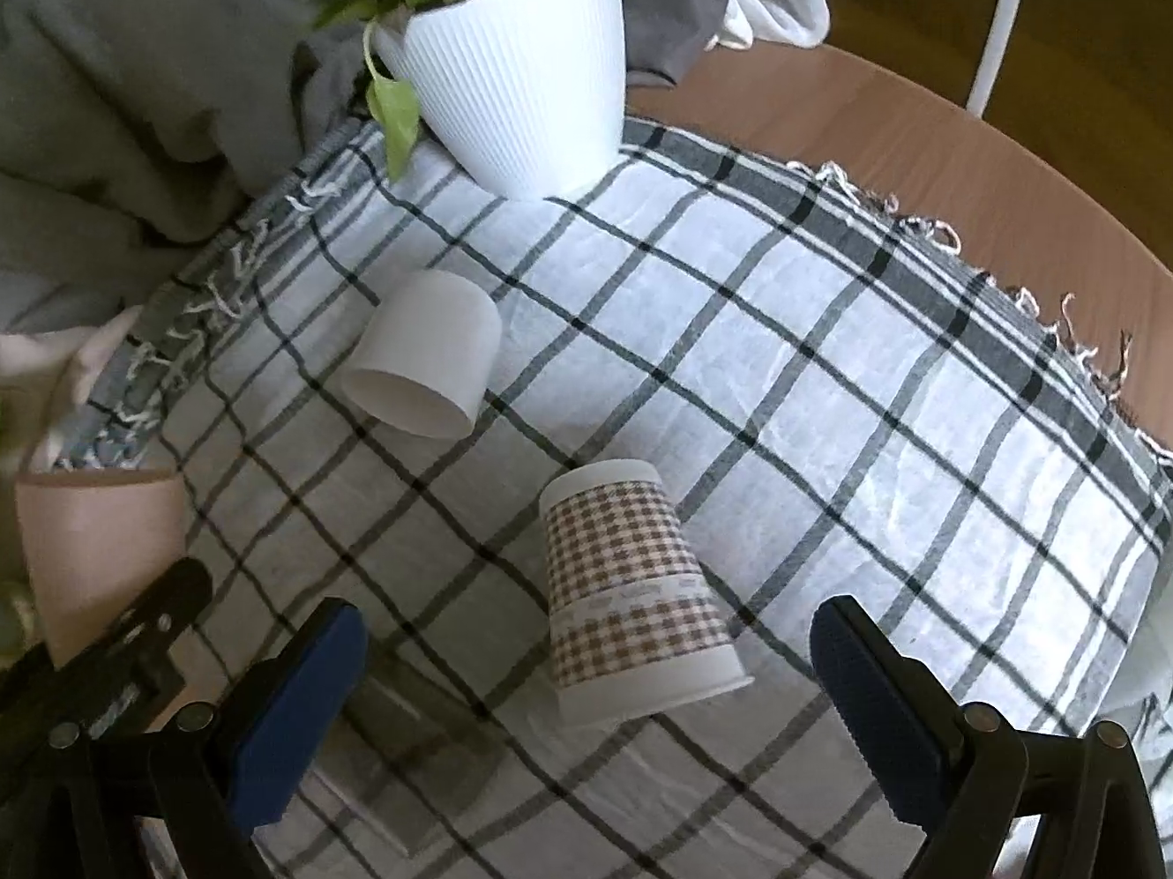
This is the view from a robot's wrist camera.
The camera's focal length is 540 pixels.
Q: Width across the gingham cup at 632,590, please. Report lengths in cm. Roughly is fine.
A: A grasp on the gingham cup at 632,590 requires a jaw opening of about 6 cm.
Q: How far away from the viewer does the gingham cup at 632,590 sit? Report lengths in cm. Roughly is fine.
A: Looking through the camera, the gingham cup at 632,590 is about 18 cm away.
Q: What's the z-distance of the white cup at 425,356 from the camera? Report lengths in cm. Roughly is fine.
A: The estimated depth of the white cup at 425,356 from the camera is 22 cm.
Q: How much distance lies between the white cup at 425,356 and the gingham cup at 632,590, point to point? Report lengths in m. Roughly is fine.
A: distance from the white cup at 425,356 to the gingham cup at 632,590 is roughly 0.13 m
